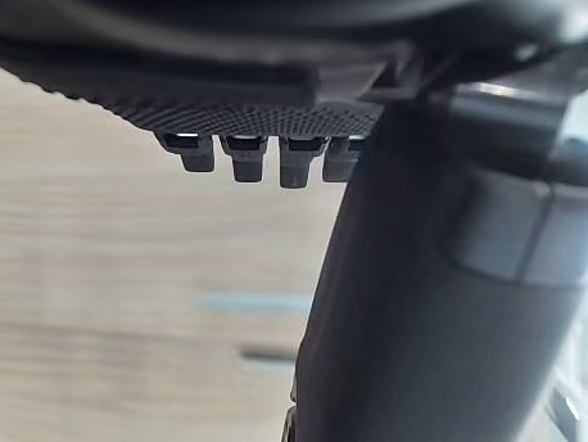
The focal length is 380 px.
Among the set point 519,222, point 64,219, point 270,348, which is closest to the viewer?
point 519,222

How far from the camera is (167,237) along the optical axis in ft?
1.208

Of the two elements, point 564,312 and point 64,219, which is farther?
point 64,219

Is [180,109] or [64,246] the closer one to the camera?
[180,109]

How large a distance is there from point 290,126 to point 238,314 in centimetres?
30.3

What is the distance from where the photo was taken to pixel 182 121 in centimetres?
7.5

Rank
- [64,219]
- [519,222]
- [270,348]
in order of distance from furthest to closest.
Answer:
[64,219], [270,348], [519,222]

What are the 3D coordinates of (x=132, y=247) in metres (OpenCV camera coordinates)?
(-0.163, 0.026, 0.376)

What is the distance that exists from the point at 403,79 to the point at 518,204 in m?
0.021

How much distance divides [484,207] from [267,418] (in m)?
0.357

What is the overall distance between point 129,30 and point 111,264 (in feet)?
1.255

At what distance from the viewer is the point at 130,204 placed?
0.374 m

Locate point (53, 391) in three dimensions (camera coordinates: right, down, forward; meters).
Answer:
(-0.262, 0.185, 0.401)

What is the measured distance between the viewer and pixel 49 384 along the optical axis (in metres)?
0.401

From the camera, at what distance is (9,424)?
417mm

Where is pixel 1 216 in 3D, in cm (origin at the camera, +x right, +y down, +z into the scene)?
(-31.9, -0.5, 40.2)

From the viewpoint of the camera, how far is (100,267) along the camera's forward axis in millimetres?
385

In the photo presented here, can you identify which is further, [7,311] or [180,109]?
[7,311]

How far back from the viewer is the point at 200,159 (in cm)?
16.3

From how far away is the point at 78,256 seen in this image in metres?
0.389

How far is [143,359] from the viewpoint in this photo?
0.374 meters

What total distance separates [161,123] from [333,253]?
0.147ft

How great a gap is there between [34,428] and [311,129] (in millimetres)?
511
